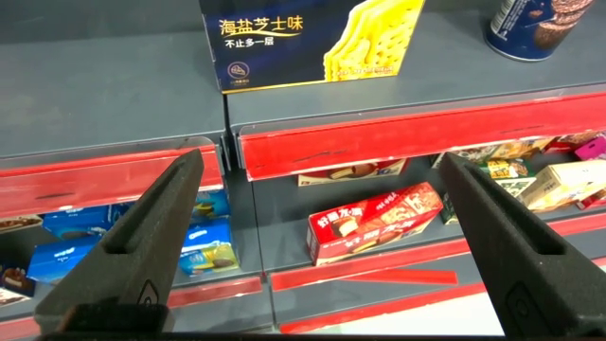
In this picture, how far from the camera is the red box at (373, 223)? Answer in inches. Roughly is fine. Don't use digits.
Nineteen inches
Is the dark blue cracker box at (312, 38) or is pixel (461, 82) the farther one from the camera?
Pixel (461, 82)
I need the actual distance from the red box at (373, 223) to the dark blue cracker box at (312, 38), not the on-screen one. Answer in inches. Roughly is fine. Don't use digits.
Thirteen inches
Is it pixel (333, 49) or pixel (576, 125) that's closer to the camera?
Pixel (333, 49)
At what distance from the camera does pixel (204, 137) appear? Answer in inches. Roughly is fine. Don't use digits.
Eight inches
